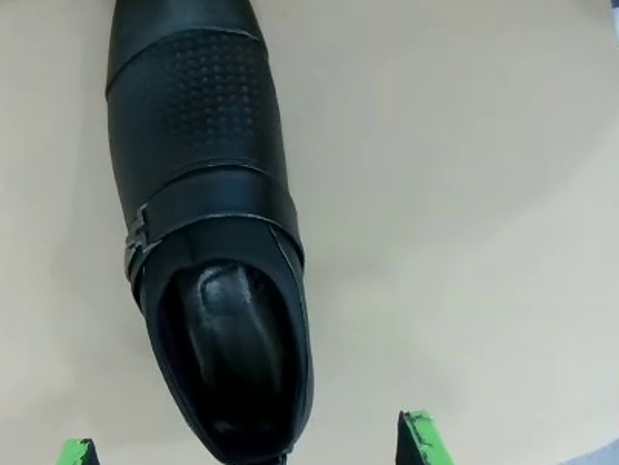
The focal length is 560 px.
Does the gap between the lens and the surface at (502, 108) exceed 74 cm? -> Nope
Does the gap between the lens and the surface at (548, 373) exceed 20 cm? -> Yep
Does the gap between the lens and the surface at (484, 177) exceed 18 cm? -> Yep
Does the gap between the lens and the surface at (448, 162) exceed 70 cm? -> Nope
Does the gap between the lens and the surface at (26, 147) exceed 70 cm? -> Nope
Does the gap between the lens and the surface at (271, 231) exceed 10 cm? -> Yep
